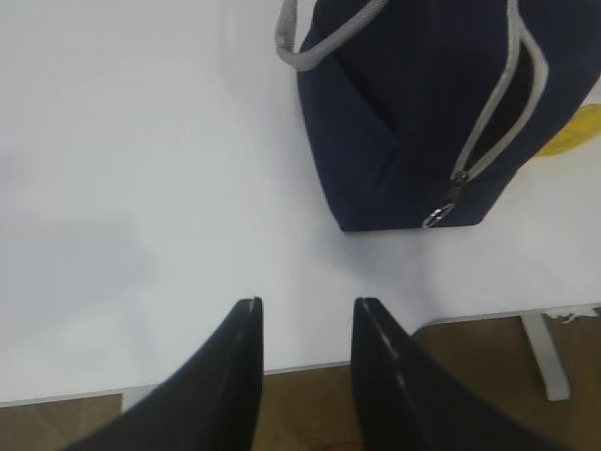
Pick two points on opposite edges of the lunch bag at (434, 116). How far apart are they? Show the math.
True size ~ 22.2 cm
Edges: (302, 116), (571, 116)
Apparent size = 571 - 302 = 269 px
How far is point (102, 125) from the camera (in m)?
0.439
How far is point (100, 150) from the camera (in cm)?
42.4
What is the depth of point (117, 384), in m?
0.329
